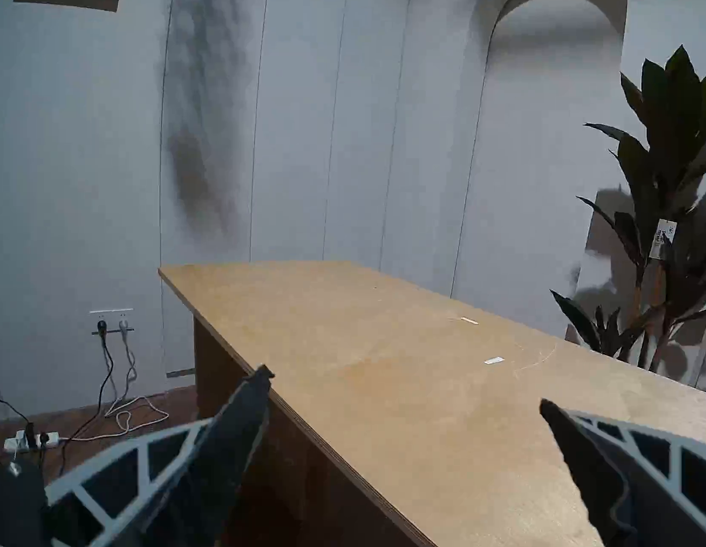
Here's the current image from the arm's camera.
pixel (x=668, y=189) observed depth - 44.4 inches
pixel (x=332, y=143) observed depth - 86.6 inches
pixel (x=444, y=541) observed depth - 12.0 inches
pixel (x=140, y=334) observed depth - 73.8 inches
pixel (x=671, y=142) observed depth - 40.1 inches
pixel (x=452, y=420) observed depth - 19.3 inches
